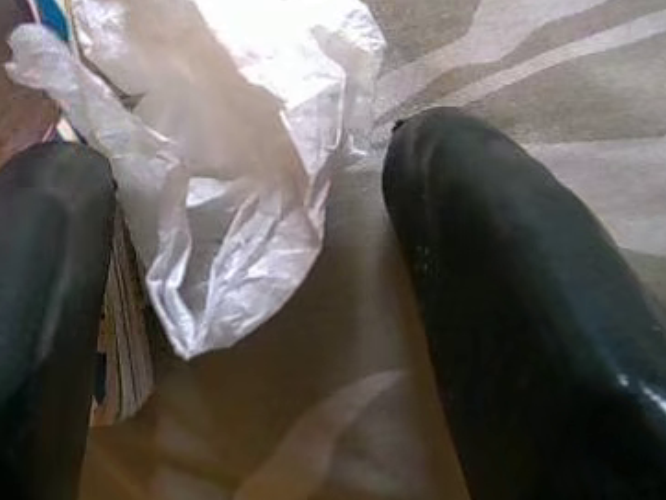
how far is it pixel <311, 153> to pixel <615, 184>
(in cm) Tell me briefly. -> Measured point to point, pixel <311, 153> and pixel <615, 184> are 4.3 cm apart.
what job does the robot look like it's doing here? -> picking up a crumpled bag
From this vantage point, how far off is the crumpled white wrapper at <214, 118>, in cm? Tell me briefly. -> The camera sees the crumpled white wrapper at <214, 118> at a depth of 9.4 cm.
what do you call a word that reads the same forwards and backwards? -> a palindrome
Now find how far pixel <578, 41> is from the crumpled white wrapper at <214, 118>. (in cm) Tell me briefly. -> The distance from the crumpled white wrapper at <214, 118> to pixel <578, 41> is 5.2 cm.
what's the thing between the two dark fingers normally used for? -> carrying or holding items
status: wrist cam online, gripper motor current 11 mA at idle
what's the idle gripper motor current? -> 11 mA
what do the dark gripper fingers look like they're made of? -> black rubber or plastic
